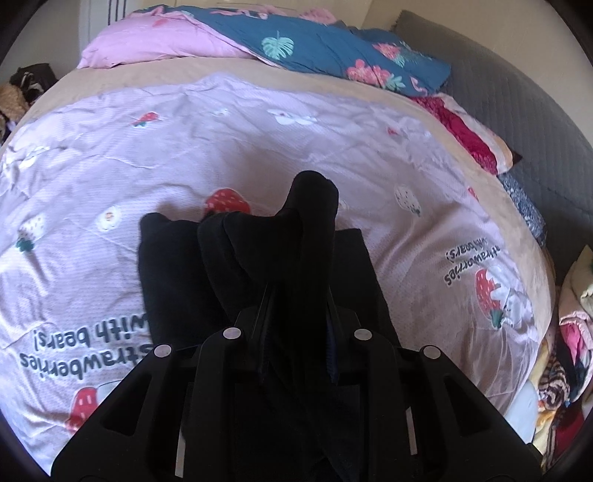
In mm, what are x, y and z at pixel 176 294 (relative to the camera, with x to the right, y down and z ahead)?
(-92, 44, 154)

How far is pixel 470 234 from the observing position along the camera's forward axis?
0.355 metres

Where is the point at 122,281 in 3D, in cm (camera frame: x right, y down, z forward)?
(-17.9, 4.7, 18.2)

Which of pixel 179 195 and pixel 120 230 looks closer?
pixel 120 230

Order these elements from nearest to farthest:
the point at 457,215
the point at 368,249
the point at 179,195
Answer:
the point at 179,195 < the point at 368,249 < the point at 457,215

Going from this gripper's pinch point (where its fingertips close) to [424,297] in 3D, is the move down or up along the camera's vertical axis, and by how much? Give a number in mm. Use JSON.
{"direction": "down", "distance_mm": 46}

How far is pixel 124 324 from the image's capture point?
16.3 centimetres

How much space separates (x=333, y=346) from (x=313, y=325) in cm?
2.6

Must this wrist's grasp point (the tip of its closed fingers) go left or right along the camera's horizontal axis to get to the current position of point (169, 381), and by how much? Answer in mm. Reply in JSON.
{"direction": "left", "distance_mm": 40}

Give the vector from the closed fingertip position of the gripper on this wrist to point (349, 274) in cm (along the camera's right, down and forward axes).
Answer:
(5.5, 0.5, 9.9)

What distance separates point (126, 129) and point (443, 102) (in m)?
1.260

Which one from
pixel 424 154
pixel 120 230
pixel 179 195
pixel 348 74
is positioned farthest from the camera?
pixel 348 74

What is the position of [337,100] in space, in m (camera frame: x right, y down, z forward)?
(0.107, -0.351, 0.509)

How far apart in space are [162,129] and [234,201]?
0.205 meters

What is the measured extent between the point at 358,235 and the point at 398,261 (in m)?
0.074

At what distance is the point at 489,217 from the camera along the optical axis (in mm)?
397

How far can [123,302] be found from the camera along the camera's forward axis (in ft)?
0.568

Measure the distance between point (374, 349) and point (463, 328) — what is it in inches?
11.52

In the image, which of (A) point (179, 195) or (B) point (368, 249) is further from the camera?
(B) point (368, 249)

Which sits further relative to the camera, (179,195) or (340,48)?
(340,48)

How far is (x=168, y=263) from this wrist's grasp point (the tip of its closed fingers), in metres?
0.109

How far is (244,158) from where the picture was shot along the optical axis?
31.4 centimetres

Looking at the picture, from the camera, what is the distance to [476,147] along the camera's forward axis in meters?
0.689

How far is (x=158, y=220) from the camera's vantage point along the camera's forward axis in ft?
0.641

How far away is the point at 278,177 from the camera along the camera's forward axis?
1.016 ft

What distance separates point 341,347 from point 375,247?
22.7 centimetres

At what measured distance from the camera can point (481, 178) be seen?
594mm
